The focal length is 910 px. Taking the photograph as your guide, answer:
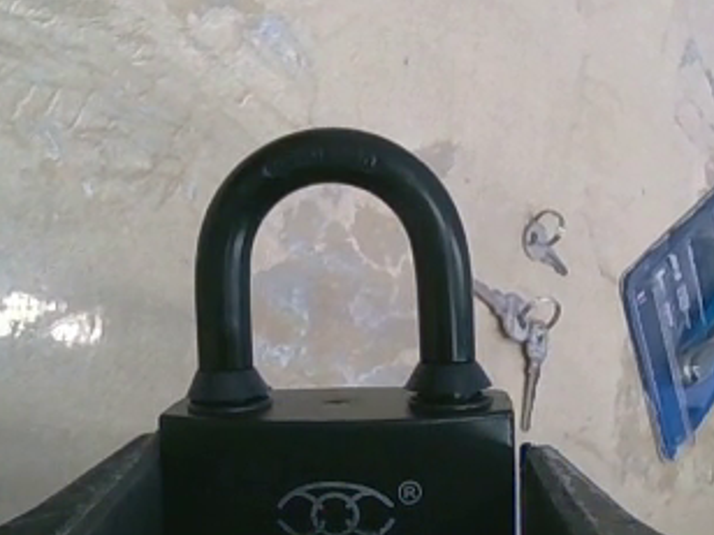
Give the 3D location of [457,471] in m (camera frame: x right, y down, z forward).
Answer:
(0.014, 0.029, 0.125)

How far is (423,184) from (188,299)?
0.408 ft

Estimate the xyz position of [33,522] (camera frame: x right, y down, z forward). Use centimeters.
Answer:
(-3.8, 3.0, 10.6)

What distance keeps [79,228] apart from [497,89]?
0.191 metres

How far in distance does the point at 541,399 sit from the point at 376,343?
10.2 cm

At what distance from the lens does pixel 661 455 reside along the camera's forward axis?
444 mm

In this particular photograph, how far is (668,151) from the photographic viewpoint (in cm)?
46.8

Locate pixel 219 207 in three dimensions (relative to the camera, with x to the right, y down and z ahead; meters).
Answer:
(-0.021, -0.009, 0.138)

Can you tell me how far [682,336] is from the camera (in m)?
0.458

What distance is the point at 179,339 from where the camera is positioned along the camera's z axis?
242 mm

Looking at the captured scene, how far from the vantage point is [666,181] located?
18.28 inches

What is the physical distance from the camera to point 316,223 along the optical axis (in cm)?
28.1

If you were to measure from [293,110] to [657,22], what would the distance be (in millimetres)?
270

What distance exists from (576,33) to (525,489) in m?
0.315

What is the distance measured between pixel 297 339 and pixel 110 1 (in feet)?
0.349

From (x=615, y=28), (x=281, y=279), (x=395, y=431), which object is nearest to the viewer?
(x=395, y=431)

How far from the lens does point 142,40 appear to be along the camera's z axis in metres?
0.240

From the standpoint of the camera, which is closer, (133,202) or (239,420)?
(239,420)

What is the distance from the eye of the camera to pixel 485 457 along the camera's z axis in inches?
4.94

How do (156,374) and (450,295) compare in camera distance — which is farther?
(156,374)

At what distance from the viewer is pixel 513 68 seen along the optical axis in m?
0.366

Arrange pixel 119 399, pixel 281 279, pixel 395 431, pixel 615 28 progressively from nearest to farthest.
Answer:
pixel 395 431 → pixel 119 399 → pixel 281 279 → pixel 615 28

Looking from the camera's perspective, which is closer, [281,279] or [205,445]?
[205,445]
